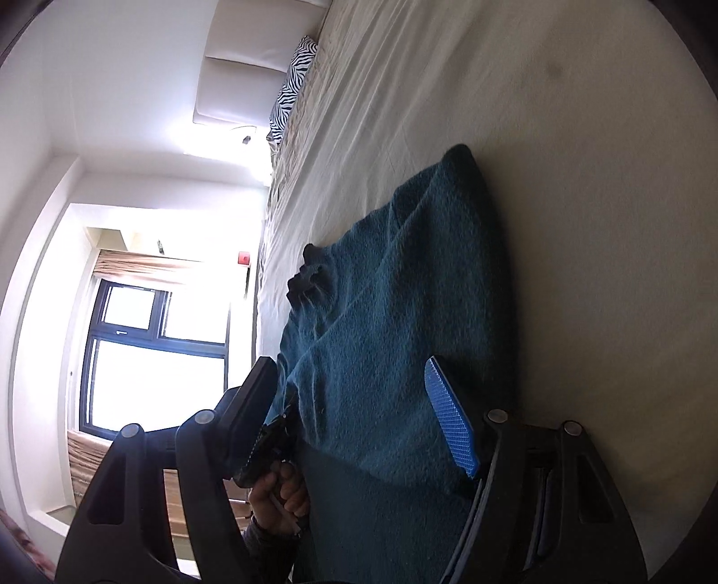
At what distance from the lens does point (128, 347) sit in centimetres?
223.0

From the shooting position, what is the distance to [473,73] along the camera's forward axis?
125mm

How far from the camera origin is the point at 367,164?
254mm

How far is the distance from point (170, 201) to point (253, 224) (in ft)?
2.760

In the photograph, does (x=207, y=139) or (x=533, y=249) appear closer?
(x=533, y=249)

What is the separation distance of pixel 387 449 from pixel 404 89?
0.291 metres

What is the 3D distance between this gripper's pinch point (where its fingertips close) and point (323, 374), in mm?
173

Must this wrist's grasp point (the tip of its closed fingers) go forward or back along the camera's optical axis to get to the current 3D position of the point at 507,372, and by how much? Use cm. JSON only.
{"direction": "back", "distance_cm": 3.0}

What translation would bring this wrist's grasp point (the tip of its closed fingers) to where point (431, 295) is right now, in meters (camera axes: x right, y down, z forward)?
(0.040, -0.035, 0.016)

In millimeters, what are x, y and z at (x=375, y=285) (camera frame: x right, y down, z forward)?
(16, -5, 207)

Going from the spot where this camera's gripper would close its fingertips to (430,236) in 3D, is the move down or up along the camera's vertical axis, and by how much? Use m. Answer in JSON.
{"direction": "up", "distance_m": 0.067}

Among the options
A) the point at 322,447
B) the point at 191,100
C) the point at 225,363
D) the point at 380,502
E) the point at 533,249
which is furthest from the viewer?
the point at 225,363

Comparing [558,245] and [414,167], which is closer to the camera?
[558,245]

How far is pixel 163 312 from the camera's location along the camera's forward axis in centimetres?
257.8

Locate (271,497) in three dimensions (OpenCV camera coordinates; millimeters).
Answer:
(-121, 302, 312)

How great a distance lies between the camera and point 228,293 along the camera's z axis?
9.563 ft

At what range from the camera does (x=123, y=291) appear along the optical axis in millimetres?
2443

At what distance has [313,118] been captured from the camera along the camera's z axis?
1.985 feet

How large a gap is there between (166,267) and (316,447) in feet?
10.179

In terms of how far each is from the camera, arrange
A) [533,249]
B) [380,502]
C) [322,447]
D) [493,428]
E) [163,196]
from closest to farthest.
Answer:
[493,428]
[533,249]
[380,502]
[322,447]
[163,196]

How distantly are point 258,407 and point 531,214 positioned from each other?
5.25 inches

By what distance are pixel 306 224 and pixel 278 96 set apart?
1242mm

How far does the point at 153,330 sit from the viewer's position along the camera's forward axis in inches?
96.82

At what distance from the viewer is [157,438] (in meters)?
0.063

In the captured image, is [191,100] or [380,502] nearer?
[380,502]

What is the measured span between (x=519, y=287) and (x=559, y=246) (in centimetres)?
2.5

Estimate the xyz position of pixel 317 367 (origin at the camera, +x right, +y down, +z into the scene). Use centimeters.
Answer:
(-4.2, 8.6, 30.8)
